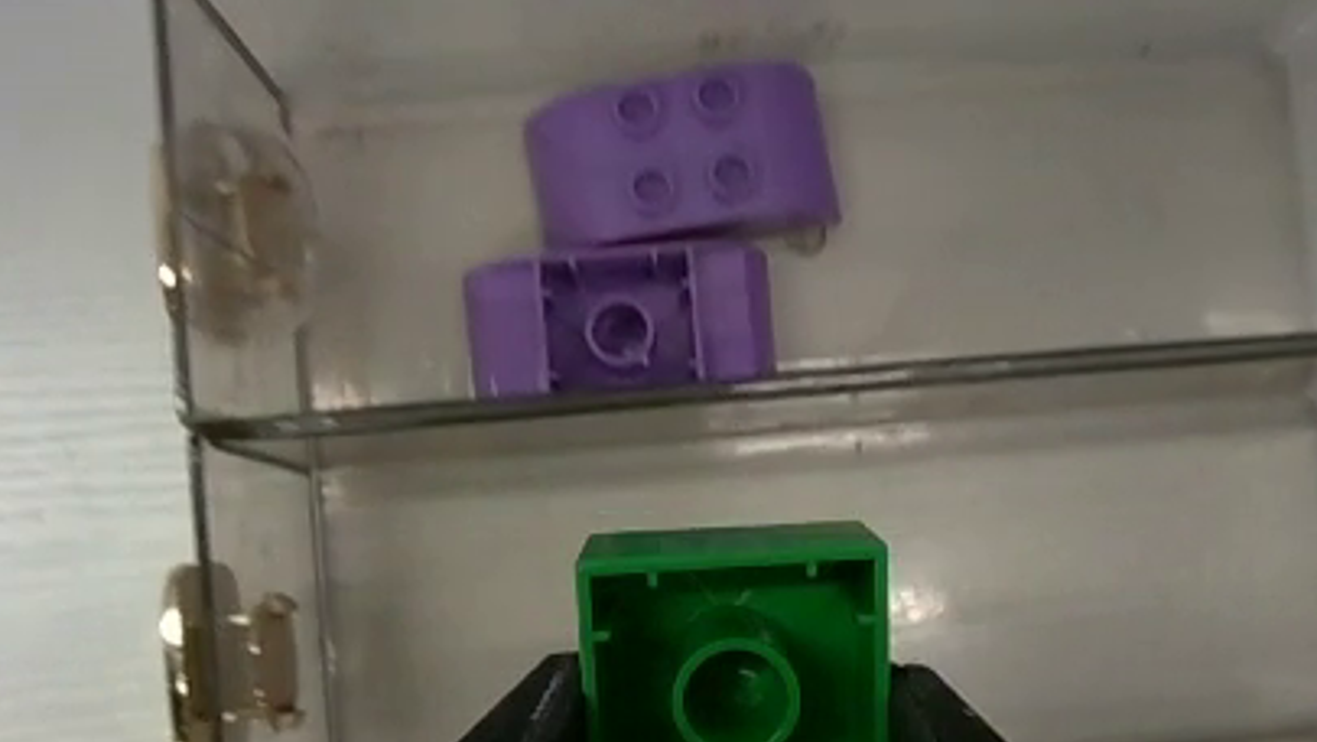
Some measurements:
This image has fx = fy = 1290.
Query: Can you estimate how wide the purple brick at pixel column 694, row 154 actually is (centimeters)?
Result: approx. 3.2 centimetres
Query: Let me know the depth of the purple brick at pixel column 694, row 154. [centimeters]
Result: approx. 25.4 centimetres
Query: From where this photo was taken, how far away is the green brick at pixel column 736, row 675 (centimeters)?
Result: approx. 13.6 centimetres
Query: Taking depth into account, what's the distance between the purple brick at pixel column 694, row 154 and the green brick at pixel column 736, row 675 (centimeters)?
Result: approx. 14.8 centimetres
